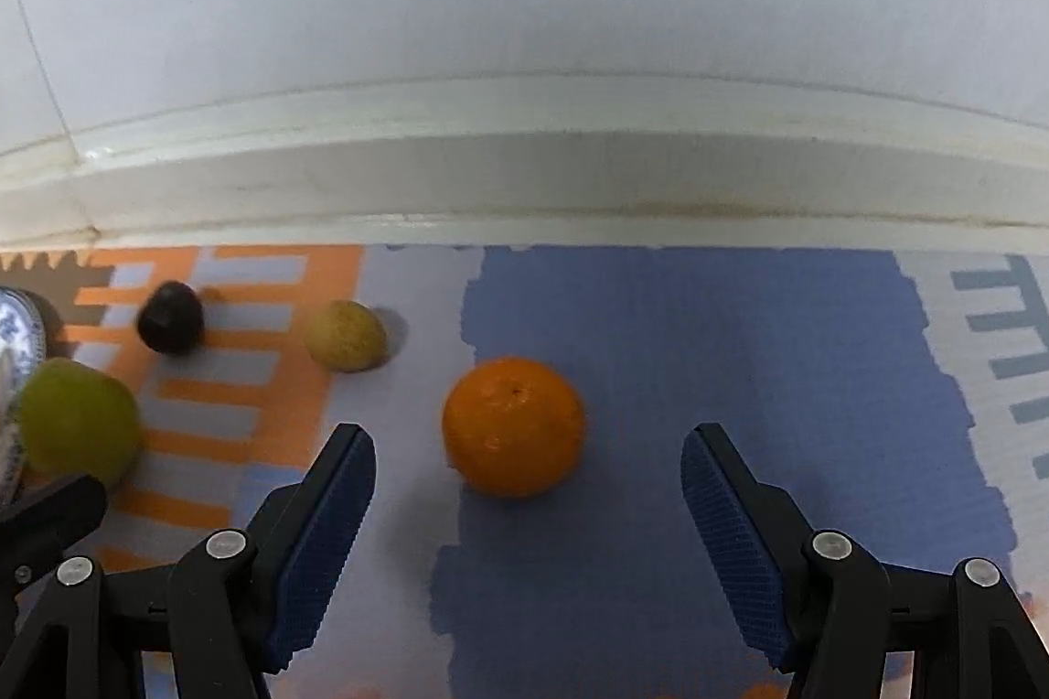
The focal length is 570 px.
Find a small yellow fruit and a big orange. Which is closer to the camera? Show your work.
Small yellow fruit: pixel (344, 337), depth ~ 18.2 cm
Big orange: pixel (511, 415), depth ~ 14.4 cm
Depths: 14.4 < 18.2
Closer: big orange
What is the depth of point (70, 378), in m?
0.135
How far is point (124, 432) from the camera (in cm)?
14.6
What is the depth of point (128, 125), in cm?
23.3
